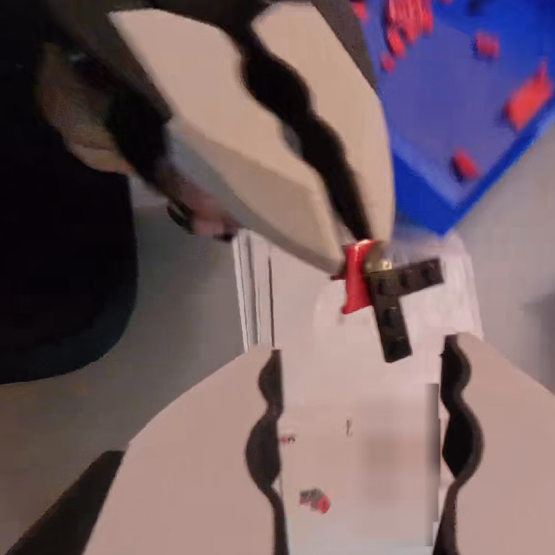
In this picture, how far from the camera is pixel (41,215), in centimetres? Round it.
approximately 28 cm

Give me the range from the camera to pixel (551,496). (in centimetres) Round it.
approximately 7 cm

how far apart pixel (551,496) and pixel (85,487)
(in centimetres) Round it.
approximately 7 cm

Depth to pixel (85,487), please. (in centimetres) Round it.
approximately 9 cm

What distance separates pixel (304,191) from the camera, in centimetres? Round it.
approximately 15 cm

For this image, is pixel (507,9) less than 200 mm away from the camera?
no

